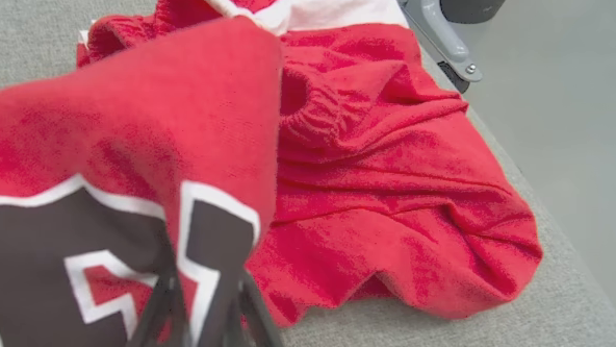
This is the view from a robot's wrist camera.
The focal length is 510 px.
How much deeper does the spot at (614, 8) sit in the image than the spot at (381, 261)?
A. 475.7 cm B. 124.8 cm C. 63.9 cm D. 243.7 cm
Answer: B
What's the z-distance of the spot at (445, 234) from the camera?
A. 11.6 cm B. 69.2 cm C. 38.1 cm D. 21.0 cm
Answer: D
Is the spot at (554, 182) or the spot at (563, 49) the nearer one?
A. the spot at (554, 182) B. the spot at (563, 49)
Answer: A
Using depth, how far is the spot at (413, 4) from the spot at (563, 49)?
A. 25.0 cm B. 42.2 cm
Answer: B
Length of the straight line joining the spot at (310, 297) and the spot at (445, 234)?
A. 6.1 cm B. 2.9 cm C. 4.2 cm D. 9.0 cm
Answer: A
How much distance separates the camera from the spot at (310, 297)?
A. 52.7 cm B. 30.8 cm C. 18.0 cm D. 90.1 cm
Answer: C
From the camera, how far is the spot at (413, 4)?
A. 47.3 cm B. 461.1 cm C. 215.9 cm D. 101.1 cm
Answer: D
